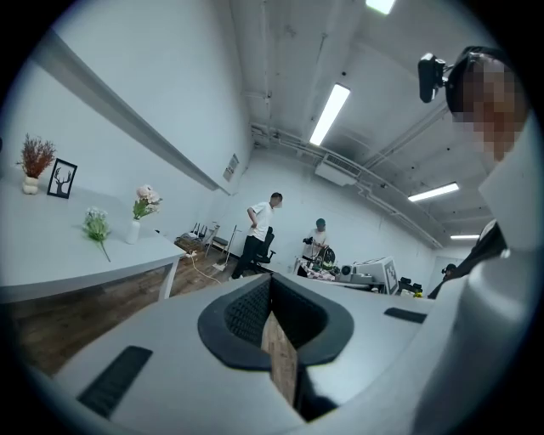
Tell me how far into the scene the spot at column 189, row 185 sits, measured from the camera.
A) 0.82 metres
B) 8.52 metres
C) 3.91 metres
D) 1.79 metres
-> D
How far does the spot at column 335, row 187 lie from the point of view of this shot?
A) 6.52 metres
B) 3.23 metres
-> B
Please identify which of the spot at column 193, row 179 and the spot at column 267, row 241 is nearest the camera.
A) the spot at column 267, row 241
B) the spot at column 193, row 179
-> B
Taking the spot at column 162, row 268 as the closer one, how much farther is the spot at column 327, row 153?
A) 0.57 metres
B) 0.14 metres
C) 1.16 metres
D) 0.28 metres
-> C
Depth estimate for the spot at column 297, row 196, please.
A) 1.64 metres
B) 6.17 metres
C) 3.18 metres
-> C
Compute the norm of the vector from the spot at column 327, row 153 to the spot at column 189, row 185.
A) 1.40 metres
B) 2.75 metres
-> B
